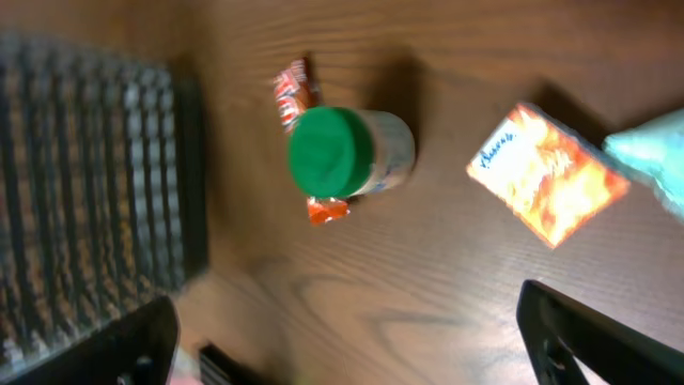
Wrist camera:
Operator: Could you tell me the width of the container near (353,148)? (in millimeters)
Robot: approx. 60 millimeters
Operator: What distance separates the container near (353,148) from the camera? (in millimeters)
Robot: approx. 228 millimeters
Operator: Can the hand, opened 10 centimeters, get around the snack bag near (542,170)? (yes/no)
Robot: yes
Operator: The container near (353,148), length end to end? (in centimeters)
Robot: approx. 9.8 centimeters
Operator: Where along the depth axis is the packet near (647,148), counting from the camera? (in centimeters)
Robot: approx. 16.8 centimeters
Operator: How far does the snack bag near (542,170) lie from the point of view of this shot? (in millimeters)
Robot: approx. 197 millimeters
